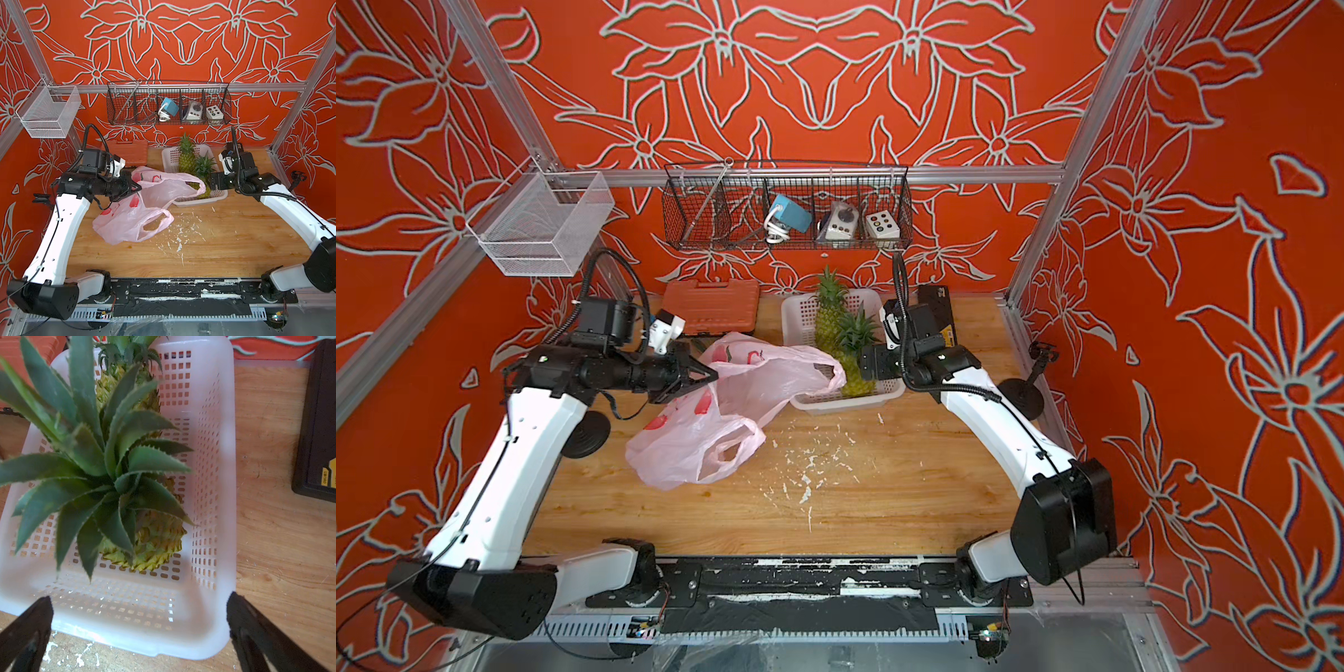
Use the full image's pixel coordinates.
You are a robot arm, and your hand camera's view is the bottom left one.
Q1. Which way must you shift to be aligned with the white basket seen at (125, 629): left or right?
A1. left

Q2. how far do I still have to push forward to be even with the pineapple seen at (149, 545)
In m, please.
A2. 0.069 metres

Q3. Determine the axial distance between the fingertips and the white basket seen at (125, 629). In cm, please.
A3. 4.2 centimetres

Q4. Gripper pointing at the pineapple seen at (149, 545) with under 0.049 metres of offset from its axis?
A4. yes

